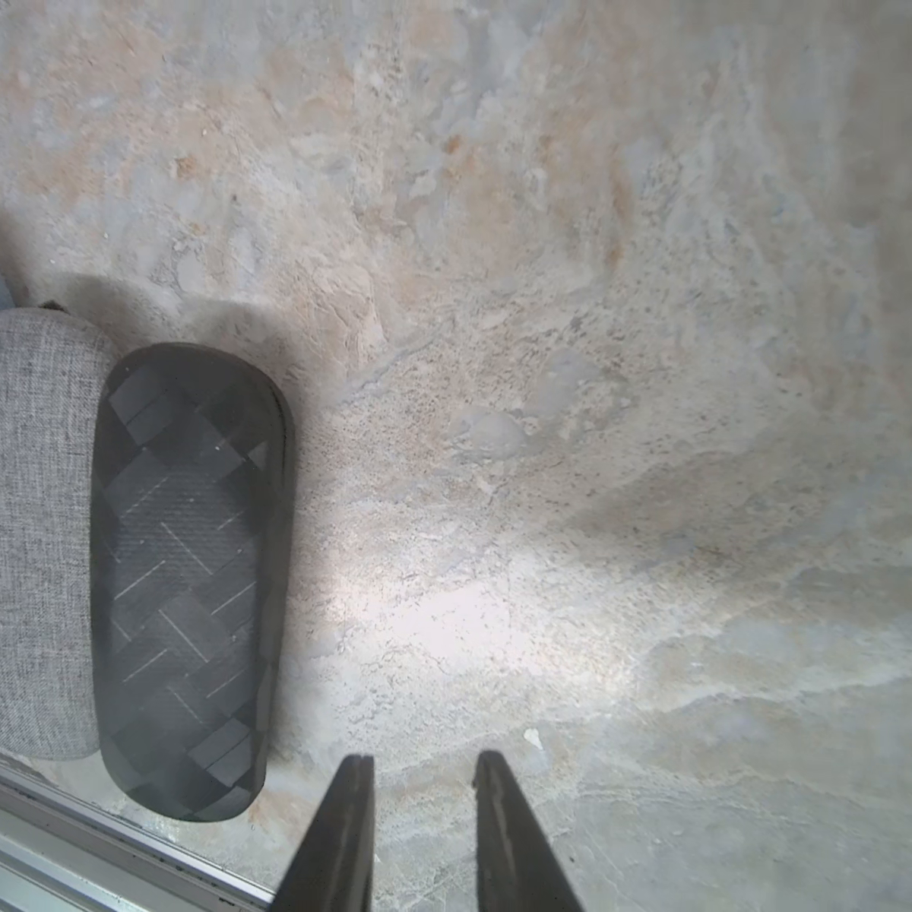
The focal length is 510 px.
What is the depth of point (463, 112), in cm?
14.7
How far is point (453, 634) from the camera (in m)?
0.17
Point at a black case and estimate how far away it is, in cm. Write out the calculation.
Location: (189, 577)
Endpoints: (176, 819), (200, 345)
Span in pixels = √((200 − 176)² + (819 − 345)²) = 475 px
Actual span ≈ 15.5 cm
Distance = focal length × actual span / span in pixels = 510 × 15.5 / 475 = 16.6 cm
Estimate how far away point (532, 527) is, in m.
0.16
